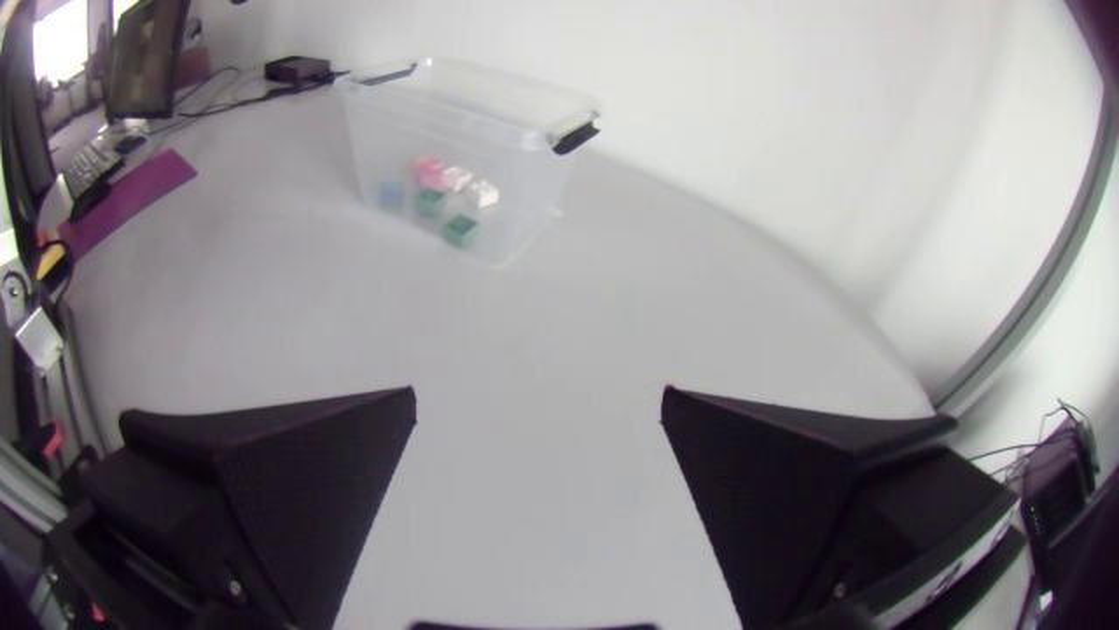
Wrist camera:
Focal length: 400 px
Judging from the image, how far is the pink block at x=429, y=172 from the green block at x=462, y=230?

In the real scene, the pink block at x=429, y=172 and the green block at x=462, y=230 are separated by 7.6 cm, point to point.

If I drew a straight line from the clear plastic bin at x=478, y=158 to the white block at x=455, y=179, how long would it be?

Between the clear plastic bin at x=478, y=158 and the white block at x=455, y=179, the distance is 4.5 cm.

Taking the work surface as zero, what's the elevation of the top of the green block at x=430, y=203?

Measured up from the work surface, the highest point of the green block at x=430, y=203 is at 6.3 cm.

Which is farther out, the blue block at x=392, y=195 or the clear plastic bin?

Ranking the blue block at x=392, y=195 and the clear plastic bin by depth, the farther comes out as the blue block.

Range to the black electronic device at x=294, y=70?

Measured from the camera, the black electronic device at x=294, y=70 is 81.6 cm away.

